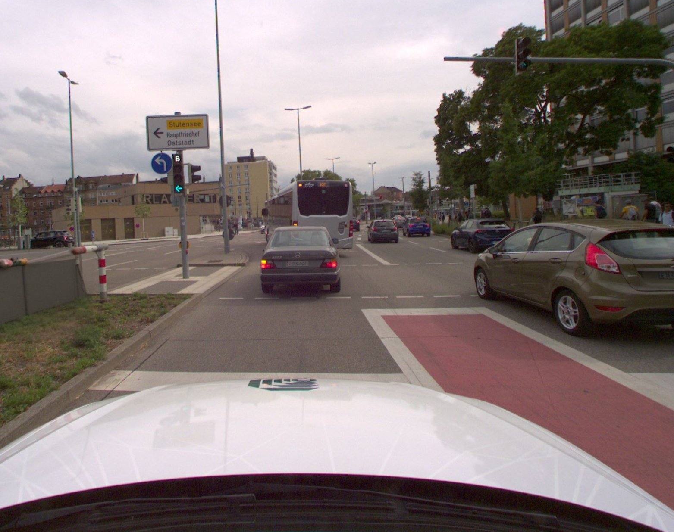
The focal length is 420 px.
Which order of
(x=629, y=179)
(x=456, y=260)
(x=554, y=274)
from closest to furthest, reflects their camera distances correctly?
(x=554, y=274) < (x=456, y=260) < (x=629, y=179)

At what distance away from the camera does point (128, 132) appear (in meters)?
10.3

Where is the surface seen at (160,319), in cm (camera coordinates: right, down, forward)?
(-267, 81, 611)

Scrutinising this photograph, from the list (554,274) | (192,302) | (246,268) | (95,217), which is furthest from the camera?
(95,217)

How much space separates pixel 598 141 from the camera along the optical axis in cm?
4087

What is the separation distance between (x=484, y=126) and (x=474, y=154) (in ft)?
13.5

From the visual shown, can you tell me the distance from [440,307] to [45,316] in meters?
6.54

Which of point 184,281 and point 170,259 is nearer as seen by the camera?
point 184,281

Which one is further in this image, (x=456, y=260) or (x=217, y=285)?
(x=456, y=260)

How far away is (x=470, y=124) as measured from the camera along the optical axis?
51.7 m

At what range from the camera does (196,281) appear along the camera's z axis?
10.8m

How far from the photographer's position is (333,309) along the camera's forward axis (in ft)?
24.3

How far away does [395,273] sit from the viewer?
12163mm

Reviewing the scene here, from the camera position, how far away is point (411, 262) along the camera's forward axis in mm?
15046

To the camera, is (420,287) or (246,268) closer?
(420,287)

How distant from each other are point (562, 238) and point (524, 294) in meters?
0.97

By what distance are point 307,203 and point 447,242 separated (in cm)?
1145

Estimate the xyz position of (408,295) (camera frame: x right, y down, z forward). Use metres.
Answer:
(1.35, 0.56, 8.73)

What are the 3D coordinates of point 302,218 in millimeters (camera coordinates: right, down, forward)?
(-1437, -1875, 16578)

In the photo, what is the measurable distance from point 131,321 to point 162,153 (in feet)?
20.7

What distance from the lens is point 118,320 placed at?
6.02m

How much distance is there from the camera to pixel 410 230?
1276 inches

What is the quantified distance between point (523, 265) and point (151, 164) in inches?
362
